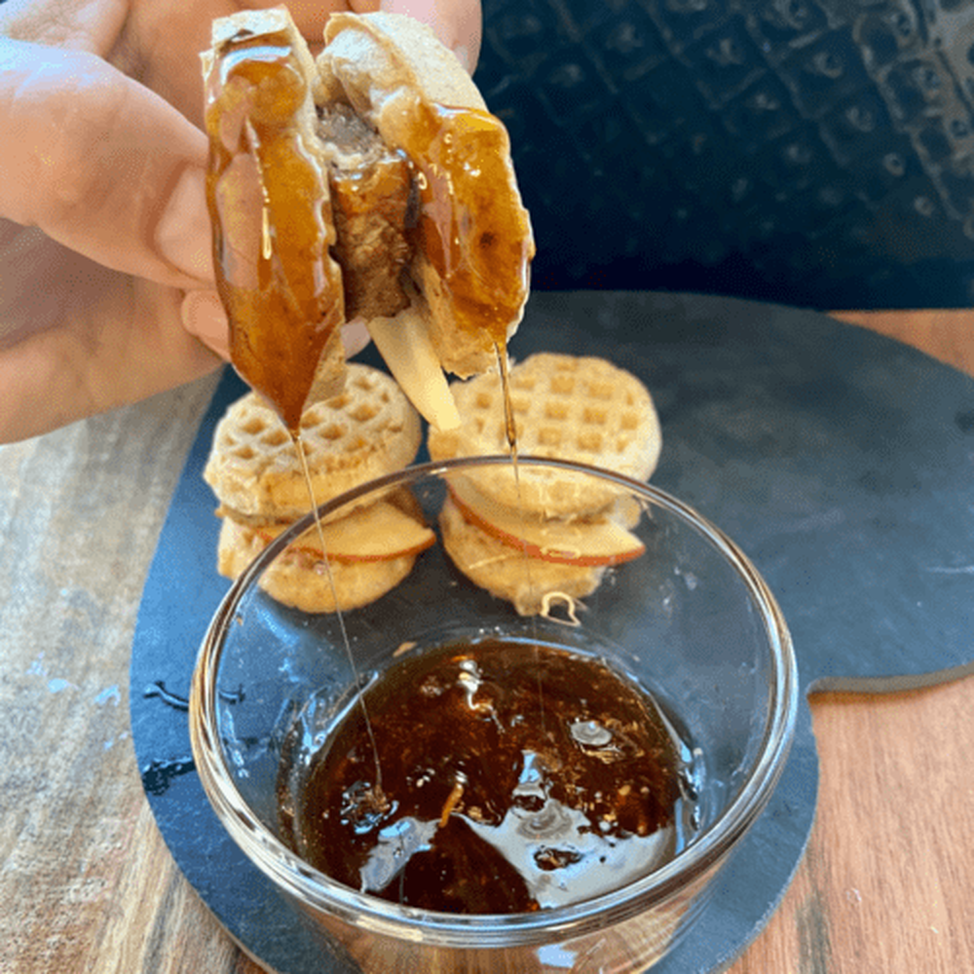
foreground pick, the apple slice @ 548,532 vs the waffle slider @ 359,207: waffle slider
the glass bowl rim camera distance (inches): 10
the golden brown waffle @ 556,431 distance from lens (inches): 15
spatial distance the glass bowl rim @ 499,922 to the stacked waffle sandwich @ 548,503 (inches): 4
